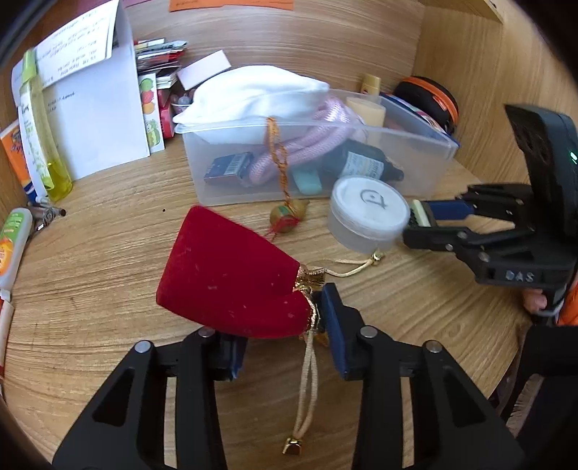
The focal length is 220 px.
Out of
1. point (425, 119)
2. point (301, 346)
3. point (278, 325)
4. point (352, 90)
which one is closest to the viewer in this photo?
point (278, 325)

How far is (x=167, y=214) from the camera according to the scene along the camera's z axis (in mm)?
171

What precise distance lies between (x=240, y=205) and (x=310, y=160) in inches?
2.75

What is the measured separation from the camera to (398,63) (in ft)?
1.159

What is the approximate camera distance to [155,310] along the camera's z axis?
114mm

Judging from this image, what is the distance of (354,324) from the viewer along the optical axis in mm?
84

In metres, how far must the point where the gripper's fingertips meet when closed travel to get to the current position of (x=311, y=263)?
0.030

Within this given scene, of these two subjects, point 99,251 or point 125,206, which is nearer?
point 99,251

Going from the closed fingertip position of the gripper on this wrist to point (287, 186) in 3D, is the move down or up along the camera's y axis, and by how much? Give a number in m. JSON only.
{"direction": "up", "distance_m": 0.075}

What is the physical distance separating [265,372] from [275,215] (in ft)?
0.342

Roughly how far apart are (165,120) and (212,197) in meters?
0.162

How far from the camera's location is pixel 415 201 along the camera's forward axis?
17.0cm

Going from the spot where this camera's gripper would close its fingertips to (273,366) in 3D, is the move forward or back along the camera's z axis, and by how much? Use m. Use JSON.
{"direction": "back", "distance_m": 0.028}

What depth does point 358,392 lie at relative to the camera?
3.71 inches

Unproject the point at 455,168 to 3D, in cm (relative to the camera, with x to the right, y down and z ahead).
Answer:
(31.4, -12.4, 32.1)

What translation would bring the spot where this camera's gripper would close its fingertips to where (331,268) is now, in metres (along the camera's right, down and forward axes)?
(0.030, -0.011, 0.021)

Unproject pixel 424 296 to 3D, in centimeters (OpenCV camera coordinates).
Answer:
(10.0, 4.6, 13.9)

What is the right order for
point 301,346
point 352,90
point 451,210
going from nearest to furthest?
point 301,346
point 451,210
point 352,90

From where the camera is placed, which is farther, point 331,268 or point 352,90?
point 352,90

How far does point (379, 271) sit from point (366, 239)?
26mm

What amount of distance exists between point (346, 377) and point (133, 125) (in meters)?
0.313

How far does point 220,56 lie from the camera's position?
22.3 cm

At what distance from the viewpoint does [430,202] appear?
0.556 ft

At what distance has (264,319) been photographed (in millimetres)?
82

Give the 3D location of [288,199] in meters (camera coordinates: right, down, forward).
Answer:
(0.000, -0.028, 0.177)

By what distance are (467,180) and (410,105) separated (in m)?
0.180

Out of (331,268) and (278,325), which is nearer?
(278,325)
